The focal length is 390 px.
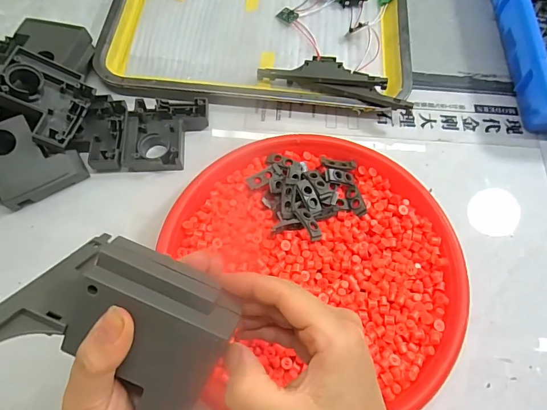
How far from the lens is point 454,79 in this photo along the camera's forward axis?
0.458m

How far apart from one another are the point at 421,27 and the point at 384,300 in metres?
0.361

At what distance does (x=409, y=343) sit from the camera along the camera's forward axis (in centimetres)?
31.3

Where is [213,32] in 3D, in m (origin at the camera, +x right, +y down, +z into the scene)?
(-0.072, -0.209, 0.470)

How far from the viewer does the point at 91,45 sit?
429 mm

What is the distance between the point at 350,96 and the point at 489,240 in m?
0.200

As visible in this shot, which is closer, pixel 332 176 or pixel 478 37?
pixel 332 176

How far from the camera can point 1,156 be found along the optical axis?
1.172 ft

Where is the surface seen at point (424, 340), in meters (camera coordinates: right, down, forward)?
(0.119, 0.107, 0.308)

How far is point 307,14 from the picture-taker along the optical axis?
19.10 inches

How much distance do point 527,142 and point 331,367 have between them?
385 millimetres

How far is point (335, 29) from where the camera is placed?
47.6 cm

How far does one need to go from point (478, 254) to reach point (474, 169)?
97mm

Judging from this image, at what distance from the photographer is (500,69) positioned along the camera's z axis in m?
0.469

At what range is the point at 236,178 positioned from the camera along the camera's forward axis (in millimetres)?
370

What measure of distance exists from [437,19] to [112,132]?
0.422m

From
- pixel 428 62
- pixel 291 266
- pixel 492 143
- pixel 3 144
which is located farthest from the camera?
pixel 428 62

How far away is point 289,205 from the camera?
0.346 metres

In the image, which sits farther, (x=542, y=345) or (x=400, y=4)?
(x=400, y=4)

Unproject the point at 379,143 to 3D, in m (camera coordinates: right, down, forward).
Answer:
(0.113, -0.065, 0.416)

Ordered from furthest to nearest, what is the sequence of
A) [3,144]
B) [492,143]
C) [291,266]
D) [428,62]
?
[428,62] > [492,143] > [3,144] > [291,266]

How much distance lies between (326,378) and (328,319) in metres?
0.027

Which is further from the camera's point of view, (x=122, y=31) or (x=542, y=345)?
(x=122, y=31)
